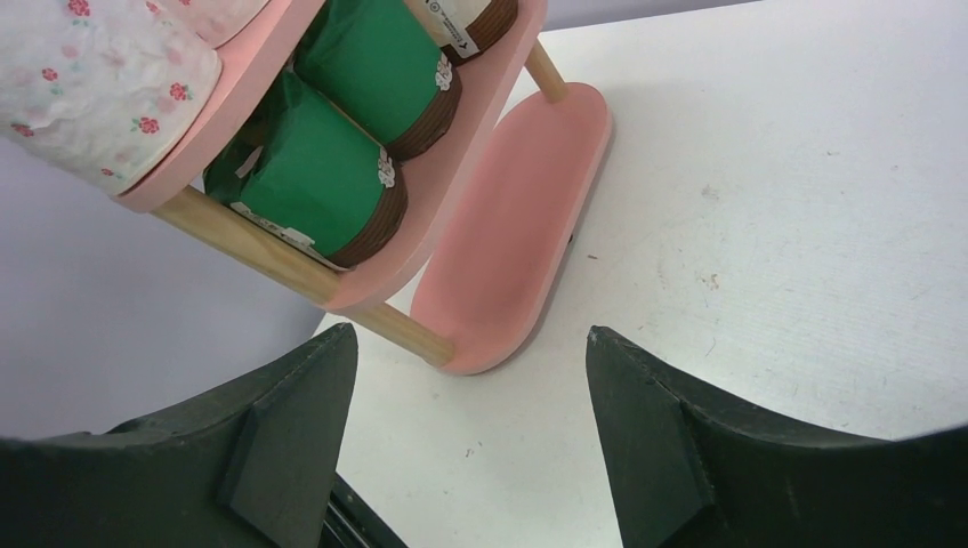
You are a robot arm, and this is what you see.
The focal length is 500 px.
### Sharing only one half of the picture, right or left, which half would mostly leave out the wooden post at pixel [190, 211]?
right

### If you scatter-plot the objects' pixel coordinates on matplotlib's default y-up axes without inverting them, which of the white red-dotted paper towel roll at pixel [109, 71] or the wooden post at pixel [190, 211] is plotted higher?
the wooden post

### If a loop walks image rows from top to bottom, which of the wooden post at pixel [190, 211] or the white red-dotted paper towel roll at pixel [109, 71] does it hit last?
the wooden post

